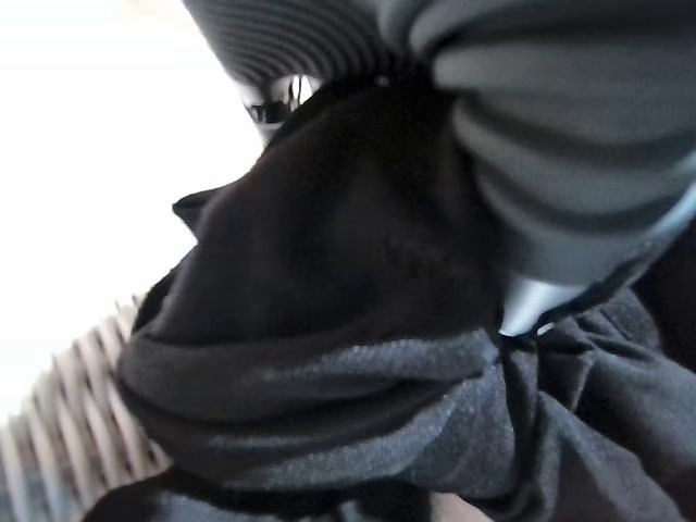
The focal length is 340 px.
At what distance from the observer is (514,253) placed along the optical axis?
0.205 feet

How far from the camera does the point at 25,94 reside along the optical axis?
12.7 centimetres

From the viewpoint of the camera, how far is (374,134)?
6.6 centimetres

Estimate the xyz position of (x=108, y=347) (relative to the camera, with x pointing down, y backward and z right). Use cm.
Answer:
(1.9, -10.0, -7.2)

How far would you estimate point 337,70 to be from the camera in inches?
2.72

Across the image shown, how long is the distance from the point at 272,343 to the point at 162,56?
194 mm

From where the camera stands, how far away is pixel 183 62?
181 millimetres

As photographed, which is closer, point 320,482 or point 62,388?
point 320,482

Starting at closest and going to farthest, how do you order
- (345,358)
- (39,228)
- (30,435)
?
1. (345,358)
2. (30,435)
3. (39,228)

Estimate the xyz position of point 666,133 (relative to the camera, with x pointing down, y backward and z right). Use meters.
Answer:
(-0.018, -0.042, 0.039)

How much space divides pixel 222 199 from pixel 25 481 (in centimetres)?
8.4

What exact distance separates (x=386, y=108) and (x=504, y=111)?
0.03m

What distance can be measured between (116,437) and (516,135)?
11.6 centimetres

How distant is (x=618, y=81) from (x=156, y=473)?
0.370 feet

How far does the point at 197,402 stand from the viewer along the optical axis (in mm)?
58

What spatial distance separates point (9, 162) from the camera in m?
0.11

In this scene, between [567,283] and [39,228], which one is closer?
[567,283]

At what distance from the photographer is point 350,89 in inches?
2.82

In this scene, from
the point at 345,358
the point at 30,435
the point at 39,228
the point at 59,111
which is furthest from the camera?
the point at 59,111

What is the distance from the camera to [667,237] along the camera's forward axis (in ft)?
0.18

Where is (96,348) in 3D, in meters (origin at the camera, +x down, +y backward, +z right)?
(0.020, -0.099, -0.075)

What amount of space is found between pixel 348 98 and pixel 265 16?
0.77 inches
